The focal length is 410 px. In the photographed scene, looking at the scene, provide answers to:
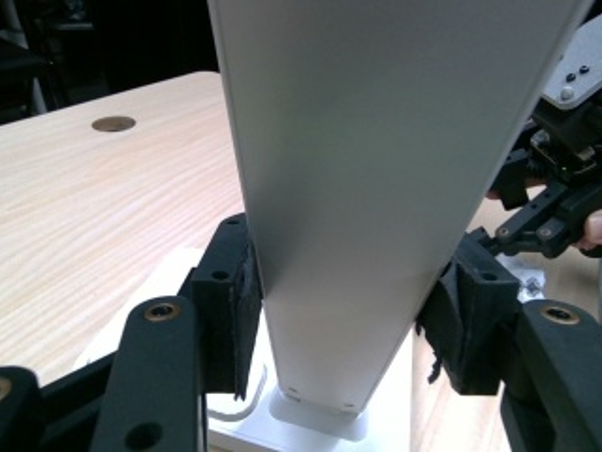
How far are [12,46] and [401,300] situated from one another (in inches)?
67.93

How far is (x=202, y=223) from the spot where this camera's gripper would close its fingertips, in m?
0.247

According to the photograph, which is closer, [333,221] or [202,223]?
[333,221]

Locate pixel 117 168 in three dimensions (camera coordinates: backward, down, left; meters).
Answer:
(-0.403, -0.057, 0.181)

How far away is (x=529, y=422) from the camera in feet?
0.222

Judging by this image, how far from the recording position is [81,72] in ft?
6.940

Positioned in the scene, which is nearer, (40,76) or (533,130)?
(533,130)

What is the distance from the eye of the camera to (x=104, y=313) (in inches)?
10.08

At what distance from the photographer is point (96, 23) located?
1.514 metres

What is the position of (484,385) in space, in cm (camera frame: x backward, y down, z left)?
(-8.1, 3.2, -3.7)

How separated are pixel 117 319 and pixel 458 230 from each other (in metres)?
0.235

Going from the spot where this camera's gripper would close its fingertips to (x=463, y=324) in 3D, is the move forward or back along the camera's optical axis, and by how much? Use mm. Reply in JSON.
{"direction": "back", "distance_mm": 35}

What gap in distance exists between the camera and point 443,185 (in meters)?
0.062

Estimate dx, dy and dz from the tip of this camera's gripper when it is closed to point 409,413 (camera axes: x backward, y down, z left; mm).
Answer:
(-85, 84, -43)

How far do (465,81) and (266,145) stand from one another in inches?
1.20

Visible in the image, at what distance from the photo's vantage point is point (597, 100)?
22.4 cm

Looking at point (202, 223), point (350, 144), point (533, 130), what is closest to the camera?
point (350, 144)

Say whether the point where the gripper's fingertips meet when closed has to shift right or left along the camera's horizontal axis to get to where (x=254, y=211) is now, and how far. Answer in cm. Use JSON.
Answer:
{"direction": "left", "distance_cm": 1.9}

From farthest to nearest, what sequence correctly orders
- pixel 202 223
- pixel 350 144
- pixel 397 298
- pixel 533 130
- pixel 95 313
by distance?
pixel 202 223 > pixel 533 130 > pixel 95 313 > pixel 397 298 > pixel 350 144

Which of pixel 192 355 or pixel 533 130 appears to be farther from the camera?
pixel 533 130

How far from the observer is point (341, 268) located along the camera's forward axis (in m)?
0.085

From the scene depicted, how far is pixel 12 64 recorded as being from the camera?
1225 millimetres

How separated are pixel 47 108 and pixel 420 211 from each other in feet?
5.954

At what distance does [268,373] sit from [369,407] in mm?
52

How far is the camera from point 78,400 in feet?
0.207

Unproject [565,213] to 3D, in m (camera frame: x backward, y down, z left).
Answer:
(-0.232, -0.007, -0.152)
